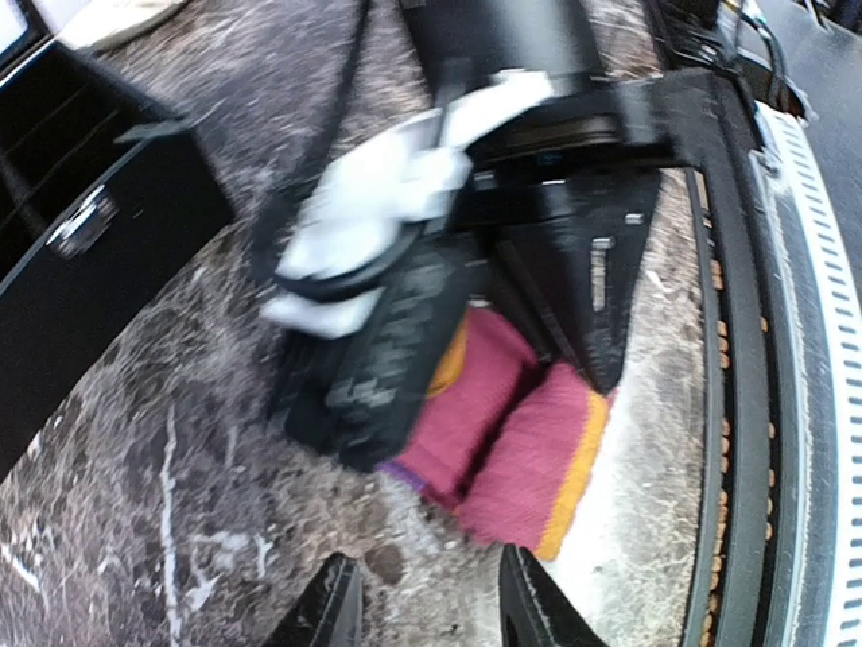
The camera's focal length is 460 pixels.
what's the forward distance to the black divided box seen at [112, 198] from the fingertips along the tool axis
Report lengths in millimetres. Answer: 109 millimetres forward.
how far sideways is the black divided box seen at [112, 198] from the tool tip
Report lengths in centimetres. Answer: 13.4 centimetres left.
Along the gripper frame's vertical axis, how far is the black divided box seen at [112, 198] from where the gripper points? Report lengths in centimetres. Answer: 6.8 centimetres up.
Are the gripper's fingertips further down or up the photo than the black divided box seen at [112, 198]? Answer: Down.
